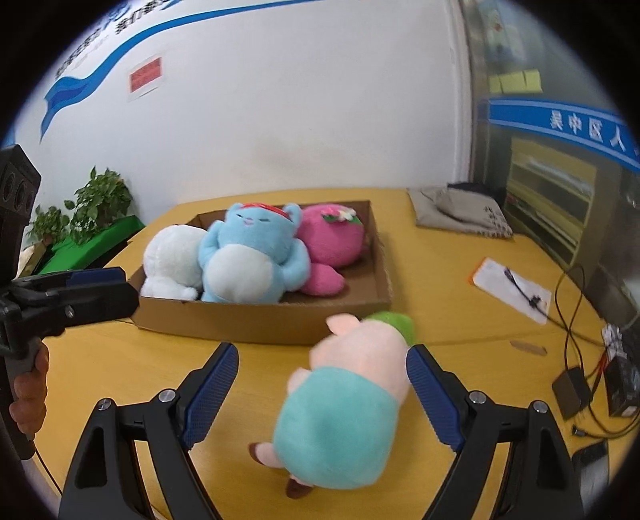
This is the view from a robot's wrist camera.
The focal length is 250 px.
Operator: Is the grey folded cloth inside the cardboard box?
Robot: No, the grey cloth is lying on the table outside the box.
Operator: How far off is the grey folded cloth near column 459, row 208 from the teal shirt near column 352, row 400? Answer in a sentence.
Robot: The teal shirt near column 352, row 400 and the grey folded cloth near column 459, row 208 sit about 64.2cm from each other.
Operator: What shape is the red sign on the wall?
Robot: Rectangular
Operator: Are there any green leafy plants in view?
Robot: Yes, there are leafy plants on the left side.
